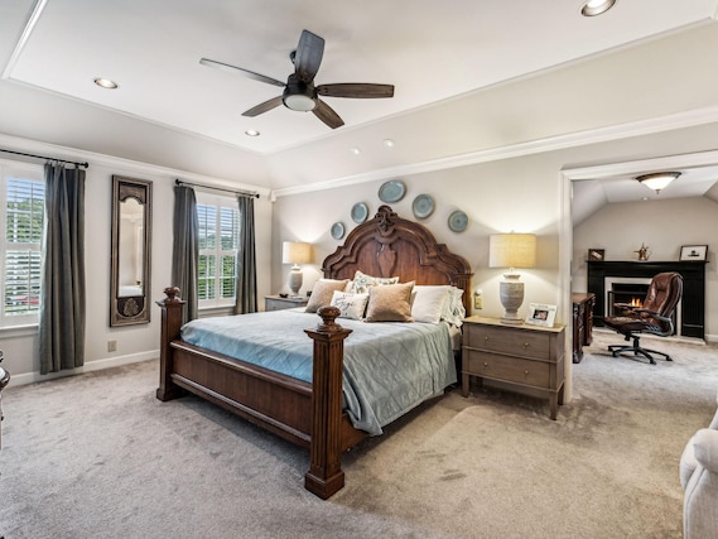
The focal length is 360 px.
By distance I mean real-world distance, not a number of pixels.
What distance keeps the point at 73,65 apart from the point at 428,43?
2.73 metres

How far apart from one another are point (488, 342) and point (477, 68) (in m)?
2.29

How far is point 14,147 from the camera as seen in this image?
352 centimetres

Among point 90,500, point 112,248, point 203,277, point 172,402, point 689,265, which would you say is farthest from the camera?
point 689,265

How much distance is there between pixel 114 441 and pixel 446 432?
2385 mm

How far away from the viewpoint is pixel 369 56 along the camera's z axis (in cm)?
267

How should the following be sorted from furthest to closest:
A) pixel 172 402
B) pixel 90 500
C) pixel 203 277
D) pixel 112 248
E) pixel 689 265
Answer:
pixel 689 265, pixel 203 277, pixel 112 248, pixel 172 402, pixel 90 500

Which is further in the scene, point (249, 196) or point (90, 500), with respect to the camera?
point (249, 196)

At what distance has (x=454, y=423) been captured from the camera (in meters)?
2.91

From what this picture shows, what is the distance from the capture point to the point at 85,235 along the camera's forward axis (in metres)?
3.95

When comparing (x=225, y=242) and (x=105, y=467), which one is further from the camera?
(x=225, y=242)

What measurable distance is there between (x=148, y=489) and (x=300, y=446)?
86 centimetres

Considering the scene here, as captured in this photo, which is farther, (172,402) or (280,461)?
(172,402)

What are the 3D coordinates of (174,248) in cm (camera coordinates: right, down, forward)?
(-242, -28, 469)

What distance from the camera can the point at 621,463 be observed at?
234cm

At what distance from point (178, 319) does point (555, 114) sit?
3881 mm

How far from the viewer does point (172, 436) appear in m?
2.58

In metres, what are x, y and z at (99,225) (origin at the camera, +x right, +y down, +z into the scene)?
(-2.97, -0.50, 4.07)

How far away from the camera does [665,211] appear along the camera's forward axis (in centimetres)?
661

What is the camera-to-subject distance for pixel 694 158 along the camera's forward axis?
9.32ft

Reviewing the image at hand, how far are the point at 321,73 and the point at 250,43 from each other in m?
0.61

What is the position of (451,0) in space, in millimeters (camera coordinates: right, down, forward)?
(531, -1555, 2093)

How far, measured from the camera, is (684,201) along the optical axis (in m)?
6.46
